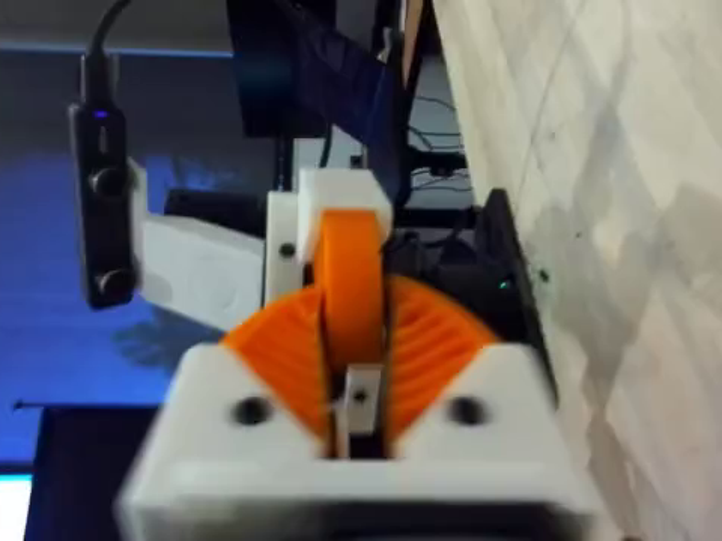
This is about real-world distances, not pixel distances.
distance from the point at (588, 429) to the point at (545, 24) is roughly 11 inches
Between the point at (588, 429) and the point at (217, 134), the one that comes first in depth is the point at (588, 429).
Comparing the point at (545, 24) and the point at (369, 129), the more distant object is the point at (369, 129).
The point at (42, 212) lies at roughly 108 inches from the camera.
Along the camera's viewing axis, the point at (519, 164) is 18 inches out.
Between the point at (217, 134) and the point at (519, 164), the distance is 105 inches.
